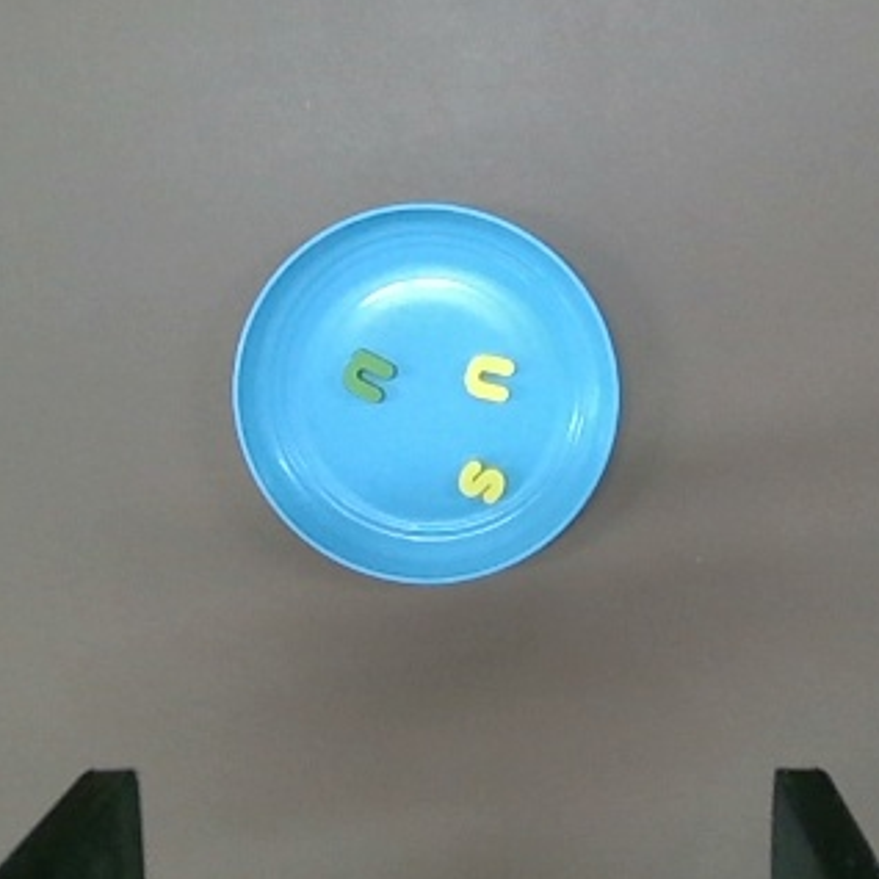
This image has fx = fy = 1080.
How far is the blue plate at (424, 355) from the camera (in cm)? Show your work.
Actual size ≈ 19.6 cm
Edge pixels: (236, 393), (617, 393)
Apparent size = 617 − 236 = 381 px
Depth = focal length × actual size ÷ apparent size = 1080 × 19.6 ÷ 381 = 55.6 cm
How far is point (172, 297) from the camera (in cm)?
56.6
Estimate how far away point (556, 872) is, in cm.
61.5
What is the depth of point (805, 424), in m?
0.579
